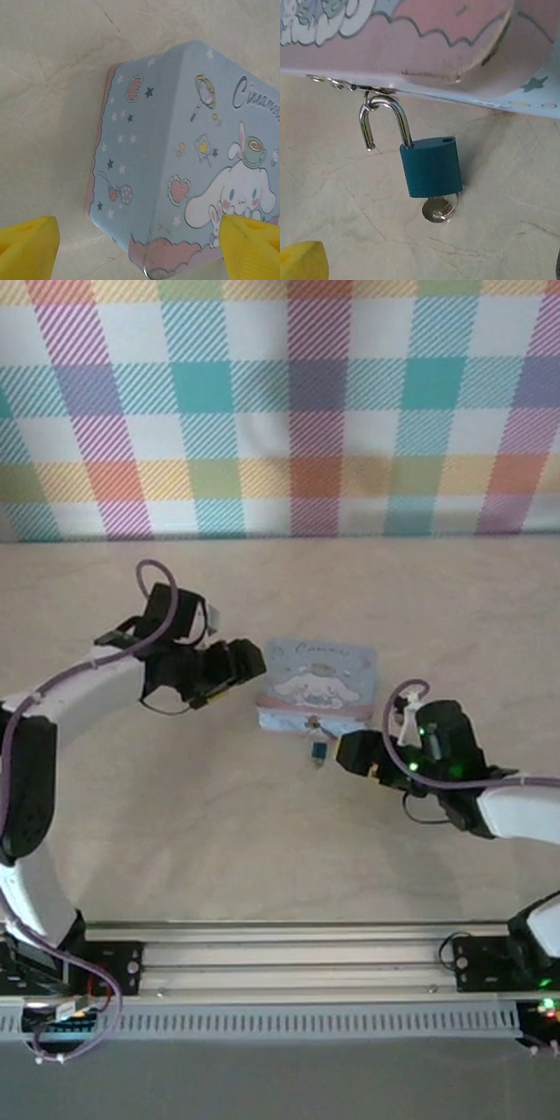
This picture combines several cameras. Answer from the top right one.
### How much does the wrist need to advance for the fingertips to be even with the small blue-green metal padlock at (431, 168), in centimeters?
About 5.2cm.

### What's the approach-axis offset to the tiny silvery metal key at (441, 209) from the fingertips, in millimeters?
About 61mm.

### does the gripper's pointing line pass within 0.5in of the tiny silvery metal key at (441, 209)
No.

